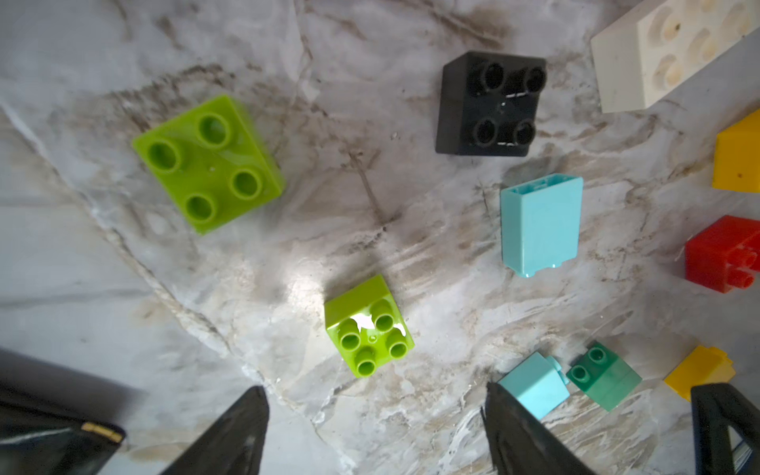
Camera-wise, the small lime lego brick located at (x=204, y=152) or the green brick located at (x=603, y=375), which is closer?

The small lime lego brick

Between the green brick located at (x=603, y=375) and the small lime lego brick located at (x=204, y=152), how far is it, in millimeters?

246 millimeters

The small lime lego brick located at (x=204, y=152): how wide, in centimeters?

3.2 centimeters

